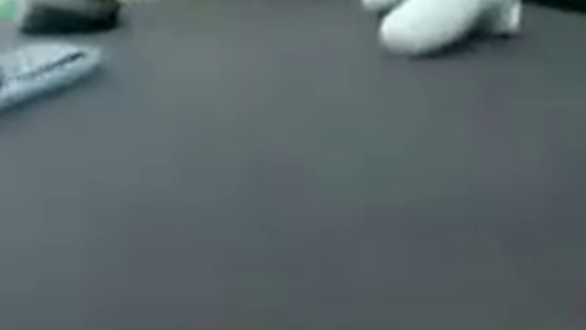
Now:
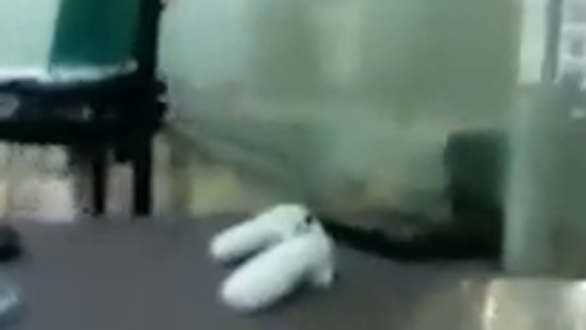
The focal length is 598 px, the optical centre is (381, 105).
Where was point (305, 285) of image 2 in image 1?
[486, 26]
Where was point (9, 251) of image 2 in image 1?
[106, 23]
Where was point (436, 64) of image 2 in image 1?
out of view
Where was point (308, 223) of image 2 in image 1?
out of view
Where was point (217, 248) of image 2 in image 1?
out of view
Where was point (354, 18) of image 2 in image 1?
out of view
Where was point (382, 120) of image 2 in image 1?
out of view
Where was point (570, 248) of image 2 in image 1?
out of view
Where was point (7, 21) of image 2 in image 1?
out of view
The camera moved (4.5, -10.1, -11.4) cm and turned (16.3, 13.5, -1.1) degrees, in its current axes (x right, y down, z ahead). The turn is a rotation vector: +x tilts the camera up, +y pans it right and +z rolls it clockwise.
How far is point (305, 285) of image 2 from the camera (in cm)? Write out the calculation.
Match in image 1: (486, 26)
Lens distortion: too large to triangulate
Depth: about 55.6 cm
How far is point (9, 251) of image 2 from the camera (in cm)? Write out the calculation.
Match in image 1: (106, 23)
Lens distortion: too large to triangulate
Depth: about 51.3 cm
